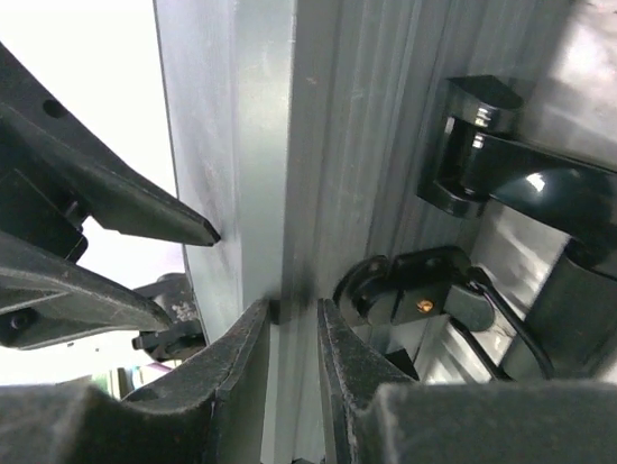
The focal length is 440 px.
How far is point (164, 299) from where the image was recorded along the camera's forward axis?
1.464ft

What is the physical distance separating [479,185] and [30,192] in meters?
0.183

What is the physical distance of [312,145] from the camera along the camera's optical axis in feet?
0.372

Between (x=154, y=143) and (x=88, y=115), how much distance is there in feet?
0.307

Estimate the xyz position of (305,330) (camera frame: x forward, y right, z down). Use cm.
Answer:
(15.8, -0.1, 3.6)

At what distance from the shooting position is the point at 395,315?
6.20 inches

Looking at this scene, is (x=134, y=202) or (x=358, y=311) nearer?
(x=358, y=311)

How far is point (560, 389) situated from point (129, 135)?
67.6 centimetres

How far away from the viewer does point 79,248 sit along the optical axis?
0.697 feet

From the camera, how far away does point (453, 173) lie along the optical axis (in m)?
0.129

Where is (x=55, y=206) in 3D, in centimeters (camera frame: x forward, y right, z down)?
(20.2, -11.6, -1.2)

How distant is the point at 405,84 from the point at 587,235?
0.060 metres

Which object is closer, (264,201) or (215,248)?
(264,201)

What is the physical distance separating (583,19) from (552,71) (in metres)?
0.016

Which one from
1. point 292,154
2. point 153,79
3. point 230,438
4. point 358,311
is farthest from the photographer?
point 153,79

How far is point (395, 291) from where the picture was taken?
151mm

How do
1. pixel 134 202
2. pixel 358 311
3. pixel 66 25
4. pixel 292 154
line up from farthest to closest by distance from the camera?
pixel 66 25
pixel 134 202
pixel 358 311
pixel 292 154

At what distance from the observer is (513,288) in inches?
6.58

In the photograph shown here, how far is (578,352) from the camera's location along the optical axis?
4.96 inches

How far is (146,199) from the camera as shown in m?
0.178

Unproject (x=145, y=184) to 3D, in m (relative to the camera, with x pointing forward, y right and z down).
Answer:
(0.179, -0.066, -0.019)

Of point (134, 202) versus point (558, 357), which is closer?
point (558, 357)

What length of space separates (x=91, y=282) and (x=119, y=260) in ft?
2.027
